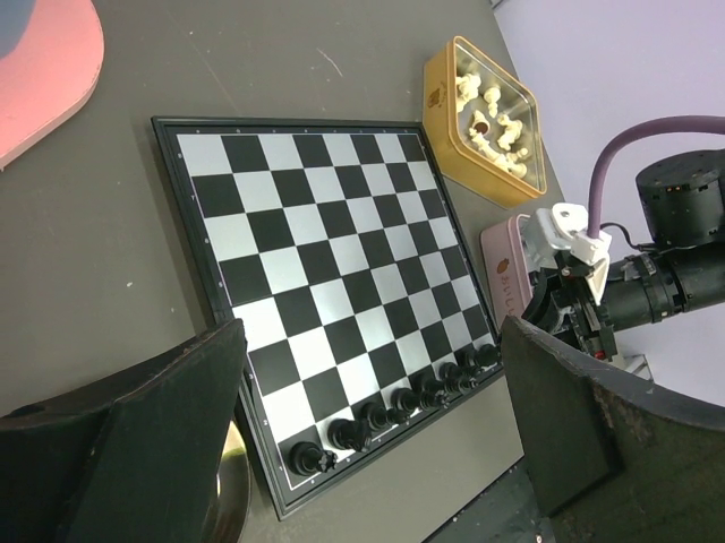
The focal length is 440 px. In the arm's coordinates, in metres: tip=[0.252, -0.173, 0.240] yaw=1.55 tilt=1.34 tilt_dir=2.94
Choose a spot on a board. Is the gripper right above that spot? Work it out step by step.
Board: pixel (321, 223)
Where the gripper would land: (187, 398)
Gap right in the image: about 0.086 m
Gap up in the image: about 0.160 m
Image right, in the arm's axes = (cos(yaw), sin(yaw)) = (cos(1.55), sin(1.55)) = (0.021, 1.000)
Image up, in the arm's axes = (-sin(yaw), cos(yaw)) = (-1.000, 0.021)
Move = gap right * image right + gap up * image up = 0.086 * (0.021, 1.000) + 0.160 * (-1.000, 0.021) = (-0.158, 0.089) m
Target = tip + move = (0.252, -0.173) + (-0.158, 0.089) = (0.094, -0.084) m
Length of the move = sqrt((-0.158)^2 + 0.089^2) = 0.181 m
Lined up (within 0.02 m)? 0.181 >= 0.02, so no
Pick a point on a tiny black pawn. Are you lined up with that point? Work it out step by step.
Tiny black pawn: pixel (374, 412)
Where the gripper would land: (187, 398)
Gap right in the image: about 0.145 m
Gap up in the image: about -0.002 m
Image right, in the arm's axes = (cos(yaw), sin(yaw)) = (cos(1.55), sin(1.55)) = (0.021, 1.000)
Image up, in the arm's axes = (-sin(yaw), cos(yaw)) = (-1.000, 0.021)
Move = gap right * image right + gap up * image up = 0.145 * (0.021, 1.000) + (-0.002) * (-1.000, 0.021) = (0.005, 0.145) m
Target = tip + move = (0.252, -0.173) + (0.005, 0.145) = (0.257, -0.028) m
Length of the move = sqrt(0.005^2 + 0.145^2) = 0.145 m
Lined up (within 0.02 m)? 0.145 >= 0.02, so no
